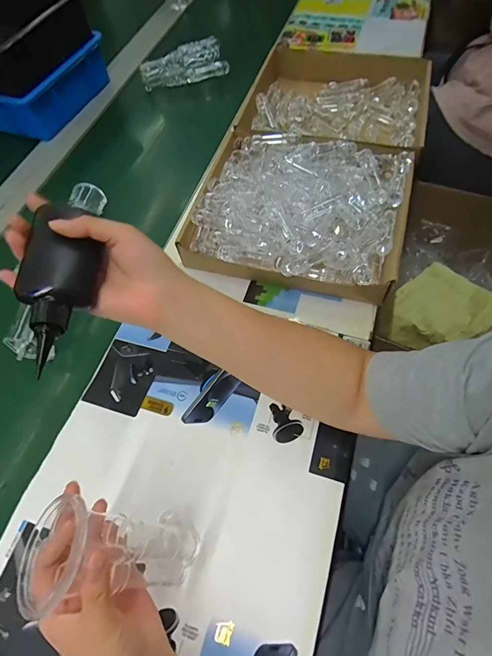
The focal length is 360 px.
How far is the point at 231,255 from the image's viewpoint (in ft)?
1.632

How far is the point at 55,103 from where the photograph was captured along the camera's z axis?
2.441ft

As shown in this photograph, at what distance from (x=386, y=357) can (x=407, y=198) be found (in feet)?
0.950

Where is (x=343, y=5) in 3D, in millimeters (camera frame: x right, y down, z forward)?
(274, -904, 1018)

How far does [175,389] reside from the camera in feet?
1.527

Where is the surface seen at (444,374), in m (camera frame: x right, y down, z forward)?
(0.156, 0.037, 0.287)

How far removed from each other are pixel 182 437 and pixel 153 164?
855 millimetres

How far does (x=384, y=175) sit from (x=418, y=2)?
0.763 m

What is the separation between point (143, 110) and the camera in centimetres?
89.7

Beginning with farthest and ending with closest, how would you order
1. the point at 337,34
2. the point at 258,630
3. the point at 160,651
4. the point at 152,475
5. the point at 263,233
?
the point at 337,34 → the point at 263,233 → the point at 152,475 → the point at 258,630 → the point at 160,651

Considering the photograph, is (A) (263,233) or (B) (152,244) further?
(A) (263,233)

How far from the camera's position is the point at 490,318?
598 mm

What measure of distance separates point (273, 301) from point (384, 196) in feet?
0.735

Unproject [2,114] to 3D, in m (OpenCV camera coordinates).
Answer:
(-0.496, -0.435, 0.741)

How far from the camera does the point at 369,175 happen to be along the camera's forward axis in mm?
549

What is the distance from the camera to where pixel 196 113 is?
879mm

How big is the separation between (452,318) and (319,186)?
34.5 cm

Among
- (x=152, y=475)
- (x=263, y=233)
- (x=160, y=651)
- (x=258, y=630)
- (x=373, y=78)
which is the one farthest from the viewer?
(x=373, y=78)

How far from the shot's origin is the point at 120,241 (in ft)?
0.971

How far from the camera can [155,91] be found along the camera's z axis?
85.3 centimetres

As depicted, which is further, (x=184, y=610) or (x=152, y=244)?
(x=184, y=610)

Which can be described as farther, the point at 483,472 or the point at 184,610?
the point at 184,610

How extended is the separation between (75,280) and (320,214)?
351mm
